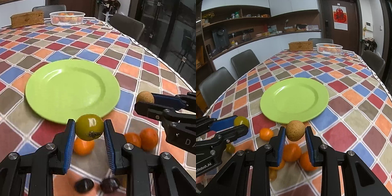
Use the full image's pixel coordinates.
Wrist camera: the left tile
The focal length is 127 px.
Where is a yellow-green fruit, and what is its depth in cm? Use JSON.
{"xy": [89, 126], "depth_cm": 10.9}
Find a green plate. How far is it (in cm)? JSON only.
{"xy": [72, 90], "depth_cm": 29.5}
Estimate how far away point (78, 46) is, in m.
0.501
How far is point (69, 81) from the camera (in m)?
0.317
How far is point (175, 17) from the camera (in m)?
1.006
